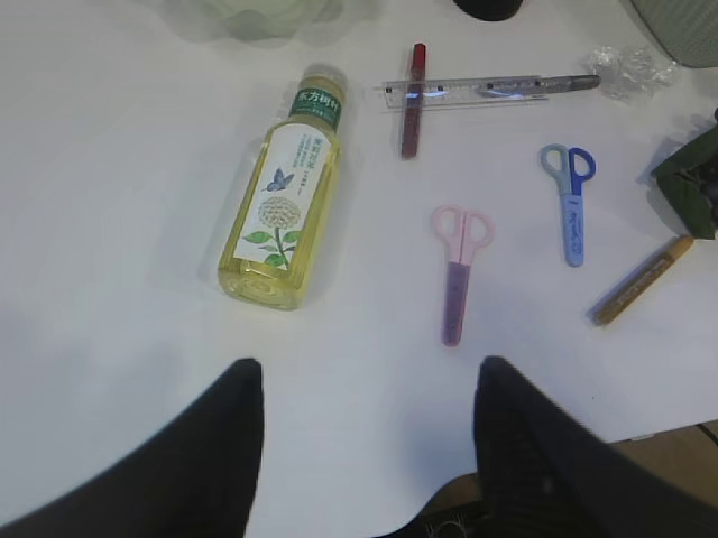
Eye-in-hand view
Which is the more faraway one, the pink scissors seen at 459,270 or the bottle seen at 286,202?
(A) the bottle (B) the pink scissors
B
camera distance: the spot at 527,518 less than the spot at 373,481?
(A) No (B) Yes
B
What's the front-to-back distance from the spot at 327,434 to the spot at 398,129, relative to the camera?
(A) 0.48 metres (B) 0.12 metres (C) 0.06 metres (D) 0.24 metres
B
